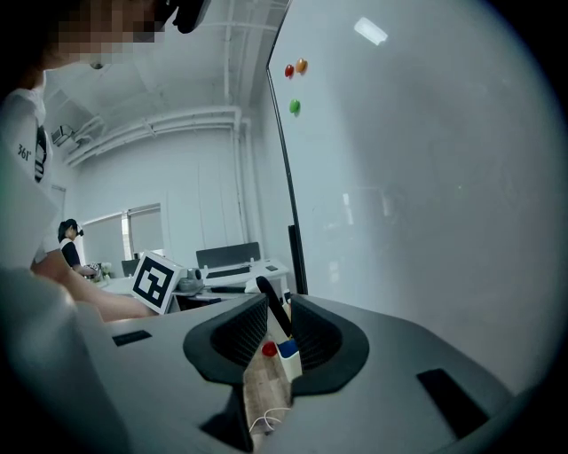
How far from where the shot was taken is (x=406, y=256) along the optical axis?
86mm

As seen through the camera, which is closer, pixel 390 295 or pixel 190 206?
pixel 390 295

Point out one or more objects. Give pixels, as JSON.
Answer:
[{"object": "box", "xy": [289, 363]}]

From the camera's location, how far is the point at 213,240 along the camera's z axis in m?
1.695

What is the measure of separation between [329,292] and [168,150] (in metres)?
2.597

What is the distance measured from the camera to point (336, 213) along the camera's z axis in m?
0.166

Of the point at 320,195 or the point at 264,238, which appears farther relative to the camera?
the point at 264,238

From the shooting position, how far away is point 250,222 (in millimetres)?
1869

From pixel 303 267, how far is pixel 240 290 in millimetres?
147

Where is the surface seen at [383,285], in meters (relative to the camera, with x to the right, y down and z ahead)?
(0.100, 0.058, 0.107)

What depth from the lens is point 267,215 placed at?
1.908m

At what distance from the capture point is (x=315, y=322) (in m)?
0.072

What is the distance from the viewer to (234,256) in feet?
5.459

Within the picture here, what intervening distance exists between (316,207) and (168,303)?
0.248 meters

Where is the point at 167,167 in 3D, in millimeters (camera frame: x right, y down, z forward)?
(-1704, -888, 1504)

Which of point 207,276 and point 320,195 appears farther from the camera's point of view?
point 207,276

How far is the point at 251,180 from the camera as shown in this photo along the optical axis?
185.5 centimetres

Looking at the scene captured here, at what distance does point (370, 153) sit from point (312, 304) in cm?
13.9
